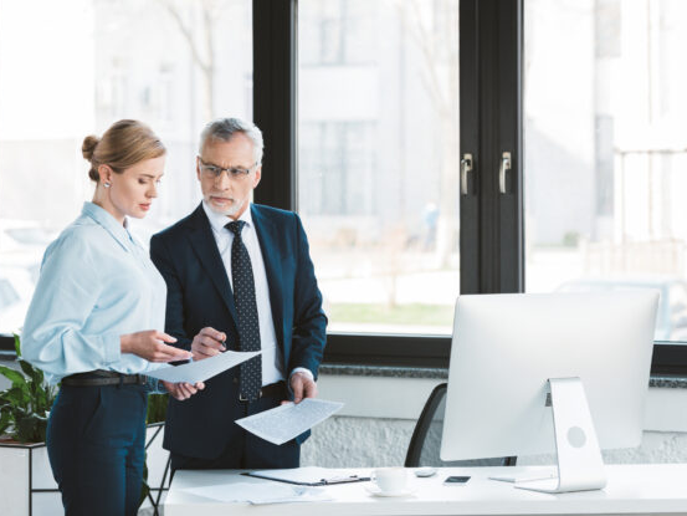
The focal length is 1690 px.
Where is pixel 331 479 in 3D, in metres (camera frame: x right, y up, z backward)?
(-0.03, -0.50, -3.81)

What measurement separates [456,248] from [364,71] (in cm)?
75

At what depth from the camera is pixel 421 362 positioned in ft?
20.0

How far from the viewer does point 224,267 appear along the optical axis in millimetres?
4400

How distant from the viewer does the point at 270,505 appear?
340cm

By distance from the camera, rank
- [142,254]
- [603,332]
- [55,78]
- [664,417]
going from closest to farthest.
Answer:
[603,332] < [142,254] < [664,417] < [55,78]

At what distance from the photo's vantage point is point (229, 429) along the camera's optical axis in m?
4.22

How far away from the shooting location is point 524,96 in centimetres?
598

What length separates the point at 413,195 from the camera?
244 inches

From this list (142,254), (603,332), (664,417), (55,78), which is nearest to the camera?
(603,332)

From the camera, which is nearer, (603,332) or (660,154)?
(603,332)

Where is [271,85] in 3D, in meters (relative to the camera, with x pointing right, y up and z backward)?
(-0.27, 0.65, -6.38)

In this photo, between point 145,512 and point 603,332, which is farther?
point 145,512

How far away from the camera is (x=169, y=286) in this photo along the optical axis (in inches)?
173

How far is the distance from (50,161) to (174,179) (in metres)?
0.61

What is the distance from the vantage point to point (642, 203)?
5.77 meters

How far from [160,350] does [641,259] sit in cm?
243

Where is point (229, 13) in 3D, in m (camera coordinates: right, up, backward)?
(-0.44, 0.94, -6.48)

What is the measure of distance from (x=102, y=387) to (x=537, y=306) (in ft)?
3.43

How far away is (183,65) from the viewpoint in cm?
660

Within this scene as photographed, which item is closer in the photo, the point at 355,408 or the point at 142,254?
the point at 142,254

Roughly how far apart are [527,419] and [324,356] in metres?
2.72

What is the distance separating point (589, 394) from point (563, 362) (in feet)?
0.40
